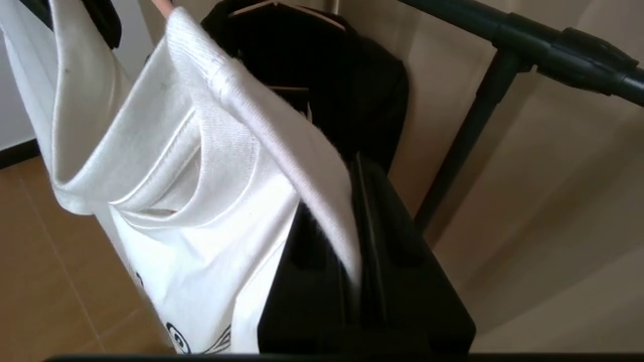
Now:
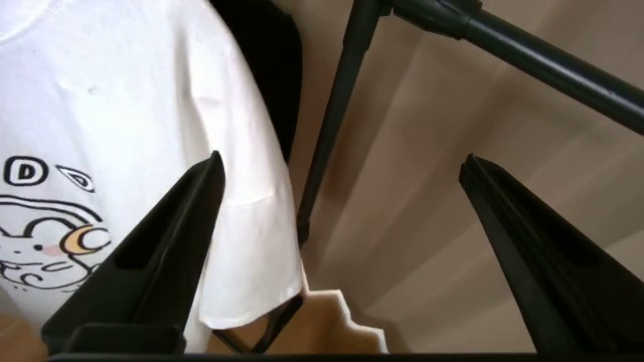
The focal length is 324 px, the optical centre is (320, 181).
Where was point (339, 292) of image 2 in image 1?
hidden
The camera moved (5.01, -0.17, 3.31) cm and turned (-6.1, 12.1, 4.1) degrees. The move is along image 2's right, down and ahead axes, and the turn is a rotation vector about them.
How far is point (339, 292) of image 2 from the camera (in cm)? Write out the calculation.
In image 1: hidden, so can't triangulate
Depth by eye: about 122.4 cm
